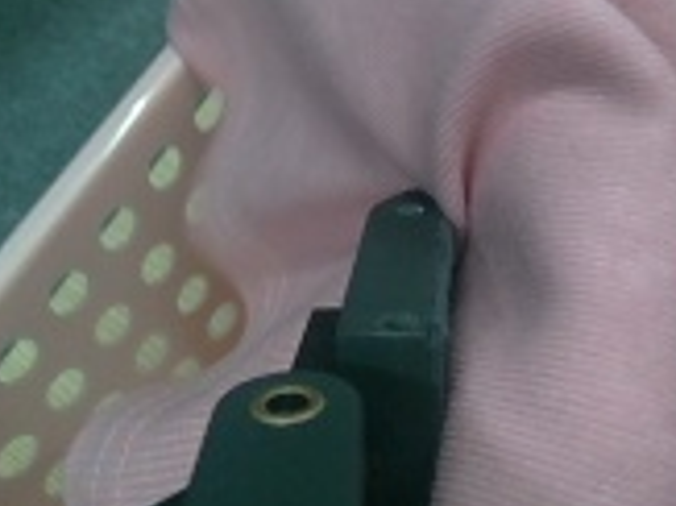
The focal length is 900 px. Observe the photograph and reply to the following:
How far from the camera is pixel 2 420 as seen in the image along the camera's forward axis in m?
0.177

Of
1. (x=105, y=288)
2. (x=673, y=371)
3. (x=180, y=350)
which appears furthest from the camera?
(x=180, y=350)

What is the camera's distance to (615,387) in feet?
0.222

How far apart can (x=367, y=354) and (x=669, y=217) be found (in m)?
0.028

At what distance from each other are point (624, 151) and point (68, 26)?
1284 millimetres

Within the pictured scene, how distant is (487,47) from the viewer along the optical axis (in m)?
0.081

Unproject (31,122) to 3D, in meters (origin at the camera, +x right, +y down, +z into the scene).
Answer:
(-0.381, -0.168, 1.204)

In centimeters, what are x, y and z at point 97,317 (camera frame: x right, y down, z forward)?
(-4.6, 1.2, 18.6)

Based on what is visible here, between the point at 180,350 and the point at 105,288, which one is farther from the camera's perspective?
the point at 180,350

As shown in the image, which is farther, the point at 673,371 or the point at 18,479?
the point at 18,479

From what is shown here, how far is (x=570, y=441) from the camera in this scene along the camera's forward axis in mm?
67

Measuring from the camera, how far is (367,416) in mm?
74

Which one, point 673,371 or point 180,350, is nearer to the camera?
point 673,371

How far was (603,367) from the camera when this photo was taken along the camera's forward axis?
6.8 cm

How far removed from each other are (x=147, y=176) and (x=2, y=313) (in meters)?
0.036

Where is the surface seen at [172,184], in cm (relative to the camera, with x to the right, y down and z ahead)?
(-3.2, -1.4, 18.7)

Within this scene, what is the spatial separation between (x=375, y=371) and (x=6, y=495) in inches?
5.30

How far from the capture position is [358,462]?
64 mm

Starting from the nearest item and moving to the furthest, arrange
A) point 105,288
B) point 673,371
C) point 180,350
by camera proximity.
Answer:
point 673,371 < point 105,288 < point 180,350

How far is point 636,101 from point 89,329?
0.444 feet

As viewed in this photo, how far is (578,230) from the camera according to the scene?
2.88 inches

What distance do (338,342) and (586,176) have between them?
0.025 m

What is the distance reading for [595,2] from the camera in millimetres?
79
